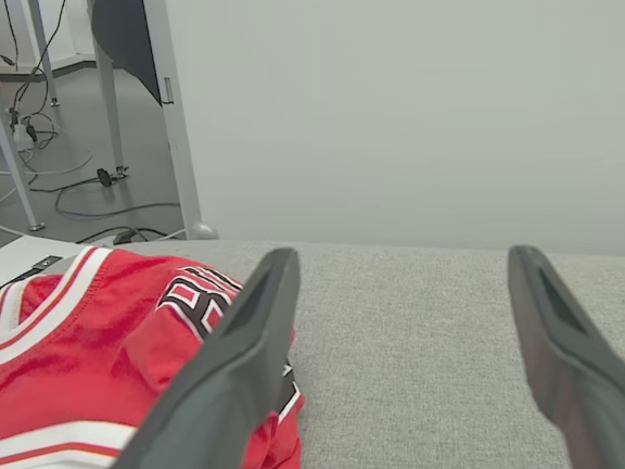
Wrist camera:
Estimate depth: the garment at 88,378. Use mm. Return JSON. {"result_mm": 302}
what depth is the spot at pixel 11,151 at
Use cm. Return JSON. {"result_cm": 133.2}
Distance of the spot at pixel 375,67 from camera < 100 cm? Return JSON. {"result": true}
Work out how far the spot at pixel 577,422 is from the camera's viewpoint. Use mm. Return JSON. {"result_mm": 71}
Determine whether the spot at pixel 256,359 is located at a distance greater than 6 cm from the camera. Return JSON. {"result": true}
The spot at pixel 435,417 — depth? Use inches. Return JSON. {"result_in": 11.4}
